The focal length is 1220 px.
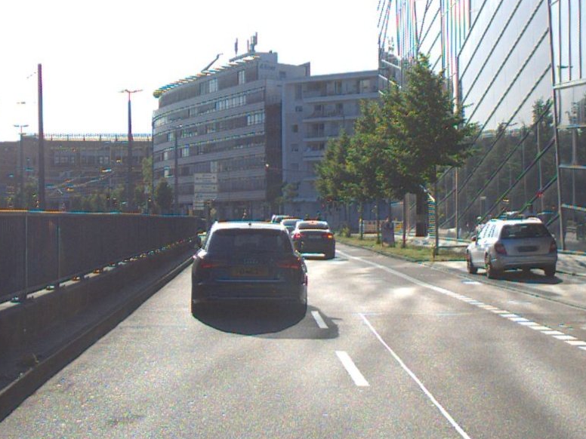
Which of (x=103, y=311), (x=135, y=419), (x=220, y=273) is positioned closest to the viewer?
(x=135, y=419)

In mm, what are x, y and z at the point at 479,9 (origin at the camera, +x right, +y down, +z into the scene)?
(9145, -9859, 60041)

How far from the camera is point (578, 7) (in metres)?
41.9

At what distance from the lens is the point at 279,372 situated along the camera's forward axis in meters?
11.8

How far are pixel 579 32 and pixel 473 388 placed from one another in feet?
107

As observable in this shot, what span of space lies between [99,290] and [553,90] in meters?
29.5

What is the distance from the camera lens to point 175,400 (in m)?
9.99

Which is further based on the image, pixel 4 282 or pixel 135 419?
pixel 4 282

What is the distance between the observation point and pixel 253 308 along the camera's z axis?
1967cm

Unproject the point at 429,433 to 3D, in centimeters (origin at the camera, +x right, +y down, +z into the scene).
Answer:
(97, 145, 873)

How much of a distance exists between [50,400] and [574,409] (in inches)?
167

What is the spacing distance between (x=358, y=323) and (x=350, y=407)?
7.70 meters

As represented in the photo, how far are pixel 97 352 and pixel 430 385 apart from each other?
4.14m

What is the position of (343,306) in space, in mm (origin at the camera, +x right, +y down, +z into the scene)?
(832, 1372, 20224)

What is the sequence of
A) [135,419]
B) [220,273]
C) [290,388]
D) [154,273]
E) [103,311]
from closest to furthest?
[135,419] → [290,388] → [103,311] → [220,273] → [154,273]

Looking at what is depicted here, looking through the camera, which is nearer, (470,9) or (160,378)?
(160,378)

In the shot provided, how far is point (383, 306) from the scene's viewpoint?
20294mm

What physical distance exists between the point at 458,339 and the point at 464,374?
128 inches

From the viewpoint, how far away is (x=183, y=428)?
867cm

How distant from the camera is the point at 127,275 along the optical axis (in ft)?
78.4

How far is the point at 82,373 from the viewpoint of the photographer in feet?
38.0

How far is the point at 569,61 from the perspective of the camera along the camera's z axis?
142 ft

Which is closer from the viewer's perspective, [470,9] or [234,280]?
[234,280]
